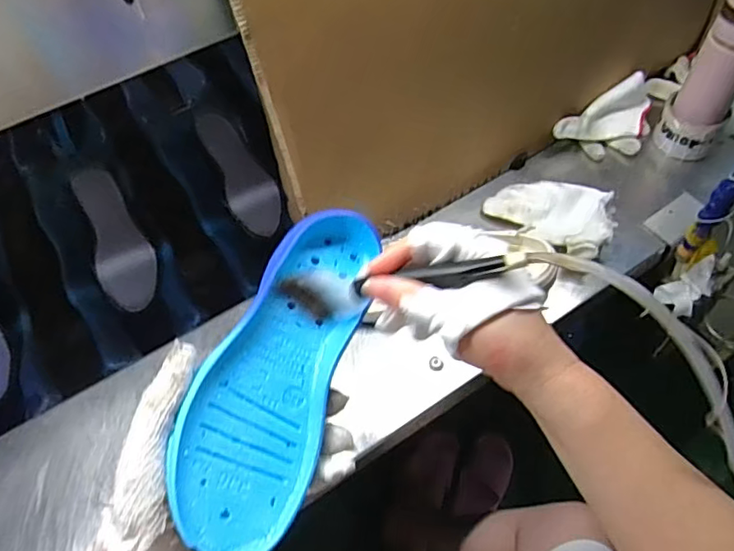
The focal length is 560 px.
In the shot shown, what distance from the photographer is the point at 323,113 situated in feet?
1.788

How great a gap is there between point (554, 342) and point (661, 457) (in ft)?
0.268

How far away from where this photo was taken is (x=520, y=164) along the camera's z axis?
79.3cm

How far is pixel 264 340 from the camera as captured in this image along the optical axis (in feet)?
1.207

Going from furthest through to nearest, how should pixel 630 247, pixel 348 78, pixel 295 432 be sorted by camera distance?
1. pixel 630 247
2. pixel 348 78
3. pixel 295 432

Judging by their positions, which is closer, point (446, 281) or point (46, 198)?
point (446, 281)

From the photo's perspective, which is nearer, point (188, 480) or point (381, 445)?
point (188, 480)

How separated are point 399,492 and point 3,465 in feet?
2.582

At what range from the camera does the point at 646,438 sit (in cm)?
30.1

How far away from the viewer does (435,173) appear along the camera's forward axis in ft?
2.355

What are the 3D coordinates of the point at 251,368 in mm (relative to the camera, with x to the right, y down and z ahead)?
(-74, 60, 361)

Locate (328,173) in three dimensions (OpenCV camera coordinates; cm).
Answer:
(-4.1, -11.0, 60.6)

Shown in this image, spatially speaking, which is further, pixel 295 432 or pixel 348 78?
pixel 348 78

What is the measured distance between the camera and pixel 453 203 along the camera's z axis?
76.1cm

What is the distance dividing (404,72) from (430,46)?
36mm

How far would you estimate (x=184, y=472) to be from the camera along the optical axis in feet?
1.056

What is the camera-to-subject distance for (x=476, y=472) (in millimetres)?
1245

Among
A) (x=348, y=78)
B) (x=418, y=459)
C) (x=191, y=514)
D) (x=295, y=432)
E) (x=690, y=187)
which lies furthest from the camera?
(x=418, y=459)

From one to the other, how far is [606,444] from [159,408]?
0.828 feet

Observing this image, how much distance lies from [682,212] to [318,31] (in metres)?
0.525

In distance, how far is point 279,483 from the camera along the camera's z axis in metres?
0.344

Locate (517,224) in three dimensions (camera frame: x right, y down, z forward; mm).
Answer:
(195, -66, 717)

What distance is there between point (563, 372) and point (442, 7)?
0.388 meters
